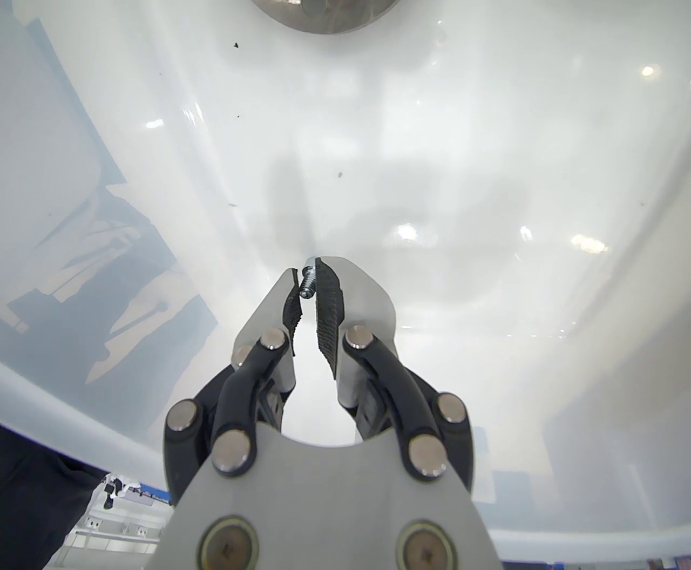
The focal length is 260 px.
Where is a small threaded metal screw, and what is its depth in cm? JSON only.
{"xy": [307, 283], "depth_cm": 12.8}
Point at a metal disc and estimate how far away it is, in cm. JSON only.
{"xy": [325, 11], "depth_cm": 6.4}
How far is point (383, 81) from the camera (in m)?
0.079
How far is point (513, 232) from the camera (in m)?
0.106
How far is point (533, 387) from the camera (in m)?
0.184
